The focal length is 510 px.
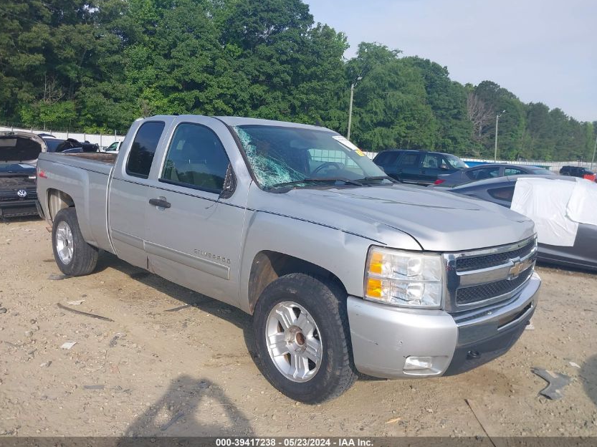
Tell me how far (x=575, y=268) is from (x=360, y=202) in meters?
5.42

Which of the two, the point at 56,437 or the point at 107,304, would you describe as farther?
the point at 107,304

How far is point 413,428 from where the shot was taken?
3320mm

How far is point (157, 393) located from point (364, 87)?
193 feet

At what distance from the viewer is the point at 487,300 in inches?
129

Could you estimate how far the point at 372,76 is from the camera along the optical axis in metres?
59.7

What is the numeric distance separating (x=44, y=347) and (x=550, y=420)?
12.8ft

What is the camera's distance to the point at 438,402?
367 centimetres

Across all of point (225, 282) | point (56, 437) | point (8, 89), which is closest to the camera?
point (56, 437)

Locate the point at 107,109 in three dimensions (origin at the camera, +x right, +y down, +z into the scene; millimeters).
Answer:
(-16724, -9968, 44987)

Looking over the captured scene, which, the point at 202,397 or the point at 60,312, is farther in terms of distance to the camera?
the point at 60,312

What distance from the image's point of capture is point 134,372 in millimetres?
3899

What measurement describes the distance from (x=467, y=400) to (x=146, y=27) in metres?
53.8

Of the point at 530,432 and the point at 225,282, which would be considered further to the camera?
the point at 225,282

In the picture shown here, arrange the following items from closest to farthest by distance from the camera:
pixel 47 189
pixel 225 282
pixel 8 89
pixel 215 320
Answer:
pixel 225 282, pixel 215 320, pixel 47 189, pixel 8 89

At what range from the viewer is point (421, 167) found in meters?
16.8

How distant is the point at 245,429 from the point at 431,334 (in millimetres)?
1310

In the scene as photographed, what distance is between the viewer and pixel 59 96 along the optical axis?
149 feet

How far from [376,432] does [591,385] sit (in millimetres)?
1951

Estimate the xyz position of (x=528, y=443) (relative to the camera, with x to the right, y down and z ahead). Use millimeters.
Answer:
(1434, 1369, 3204)

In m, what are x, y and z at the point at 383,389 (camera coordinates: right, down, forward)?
(0.63, 1.23, 3.82)

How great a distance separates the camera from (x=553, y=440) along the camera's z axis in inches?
127

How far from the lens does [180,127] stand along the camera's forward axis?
4661mm
